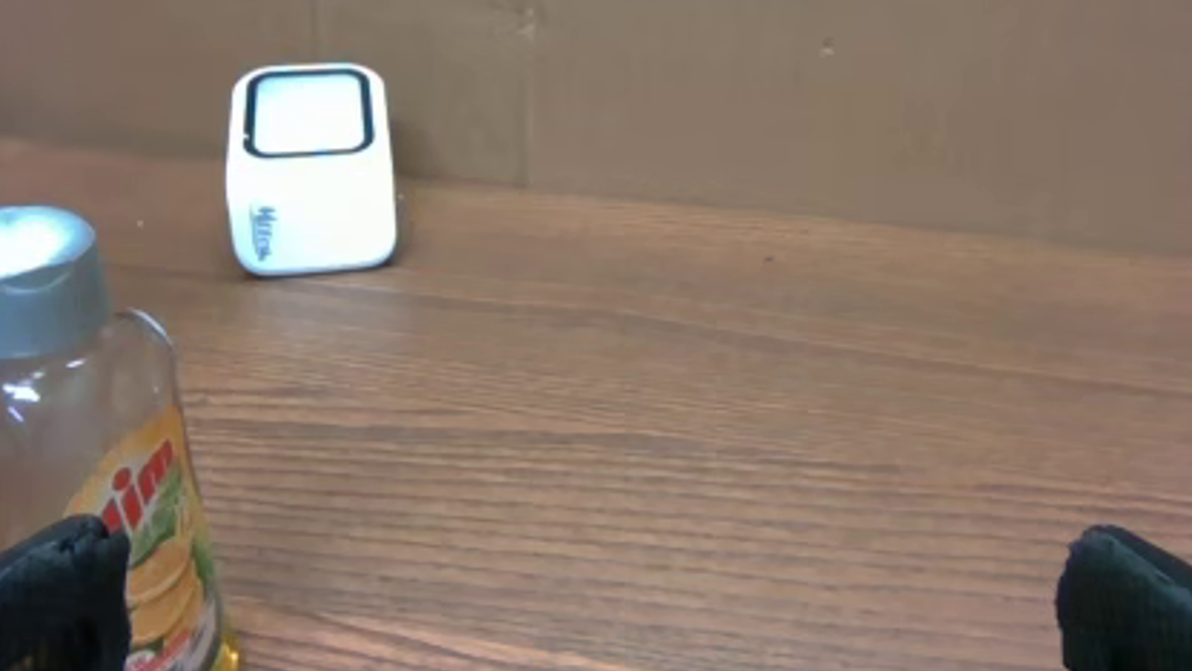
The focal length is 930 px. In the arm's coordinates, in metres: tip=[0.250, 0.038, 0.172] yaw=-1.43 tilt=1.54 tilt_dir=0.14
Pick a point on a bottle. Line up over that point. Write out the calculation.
Bottle: pixel (67, 465)
Spot straight below the gripper: below the picture
Error right in the picture ≈ -0.126 m
Error up in the picture ≈ 0.099 m
Picture right, in the arm's axes = (cos(yaw), sin(yaw)) = (cos(-1.43), sin(-1.43)) = (0.140, -0.990)
Picture up, in the arm's axes = (-sin(yaw), cos(yaw)) = (0.990, 0.140)
Move = error right · picture right + error up · picture up = -0.126 · (0.140, -0.990) + 0.099 · (0.990, 0.140) = (0.080, 0.139) m
New position = tip + move = (0.250, 0.038) + (0.080, 0.139) = (0.330, 0.177) m
Length of the move = √(0.080² + 0.139²) = 0.160 m
Lined up before the move (within 0.02 m)? 0.160 ≥ 0.02, so no
